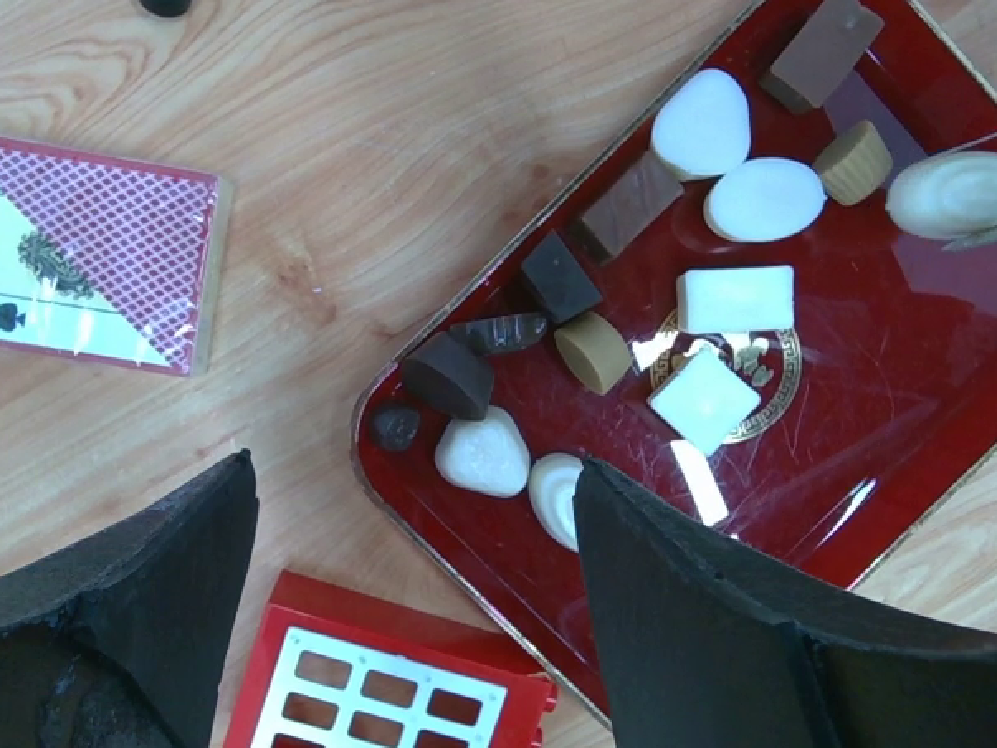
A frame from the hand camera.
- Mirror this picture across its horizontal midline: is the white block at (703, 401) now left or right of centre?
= right
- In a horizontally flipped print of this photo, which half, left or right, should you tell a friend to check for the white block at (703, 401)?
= left
